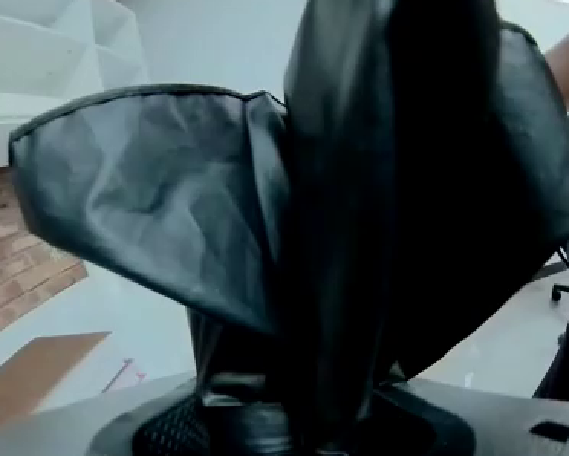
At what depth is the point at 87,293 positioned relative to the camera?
60.3 cm

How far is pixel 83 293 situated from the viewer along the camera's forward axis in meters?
0.60

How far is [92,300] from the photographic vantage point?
1.971 ft

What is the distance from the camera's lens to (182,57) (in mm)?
1046

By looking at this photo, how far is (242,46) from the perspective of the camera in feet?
3.38

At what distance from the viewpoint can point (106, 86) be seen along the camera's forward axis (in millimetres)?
793

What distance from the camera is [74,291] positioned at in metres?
0.57

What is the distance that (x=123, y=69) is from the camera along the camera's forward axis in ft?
2.48

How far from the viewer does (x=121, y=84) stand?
83.4 centimetres

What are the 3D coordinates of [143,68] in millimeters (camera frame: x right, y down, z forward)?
(-596, -706, 816)
